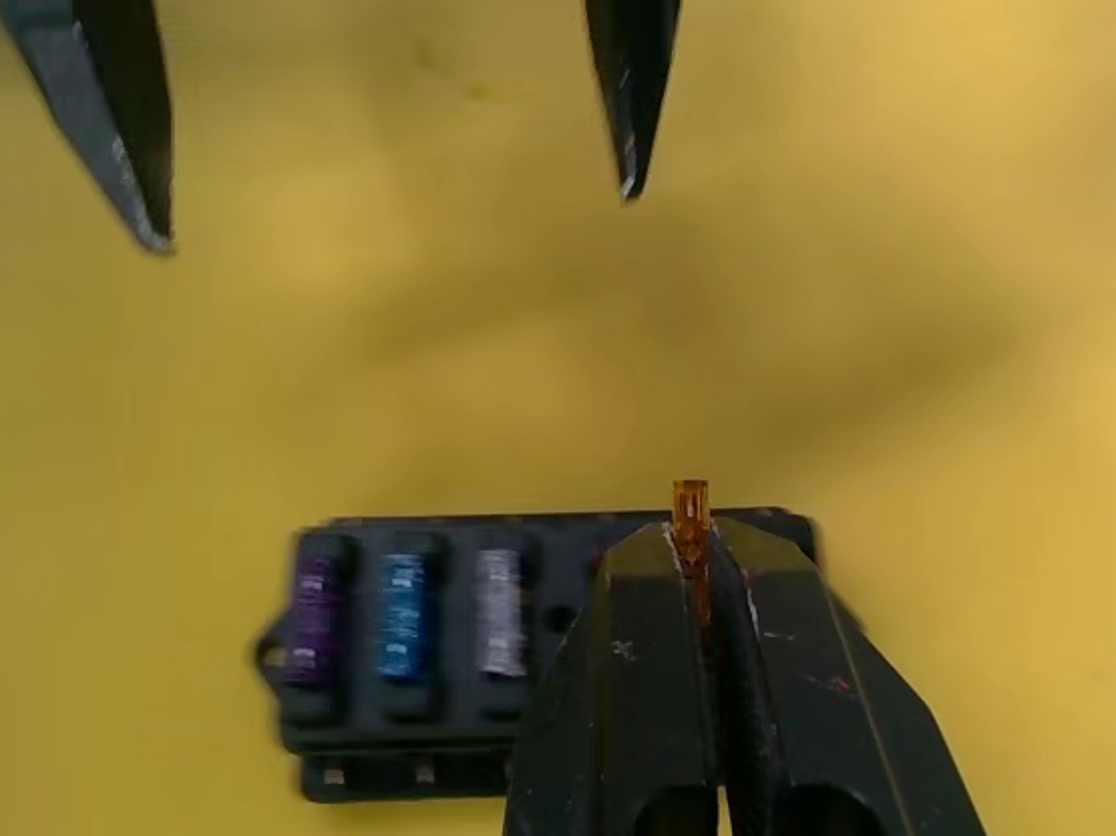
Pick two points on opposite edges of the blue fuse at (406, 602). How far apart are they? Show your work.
True size ≈ 2.1 cm
Opposite edges: (403, 680), (408, 554)
Apparent size = √((408 - 403)² + (680 - 554)²) = 126 px
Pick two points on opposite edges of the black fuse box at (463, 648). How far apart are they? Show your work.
True size ≈ 4.7 cm
Opposite edges: (460, 518), (467, 795)
Apparent size = √((467 - 460)² + (795 - 518)²) = 277 px
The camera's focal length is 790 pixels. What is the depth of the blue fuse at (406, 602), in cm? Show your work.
Distance = focal length × true size / apparent size = 790 × 2.1 / 126 = 13.2 cm
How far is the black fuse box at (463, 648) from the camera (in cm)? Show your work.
Distance = focal length × true size / apparent size = 790 × 4.7 / 277 = 13.4 cm
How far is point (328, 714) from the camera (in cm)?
12.6
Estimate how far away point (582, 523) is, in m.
0.140
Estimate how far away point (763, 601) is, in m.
0.072
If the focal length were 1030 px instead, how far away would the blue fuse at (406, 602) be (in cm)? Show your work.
Distance = focal length × true size / apparent size = 1030 × 2.1 / 126 = 17.2 cm
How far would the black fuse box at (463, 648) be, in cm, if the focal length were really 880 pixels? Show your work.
Distance = focal length × true size / apparent size = 880 × 4.7 / 277 = 14.9 cm
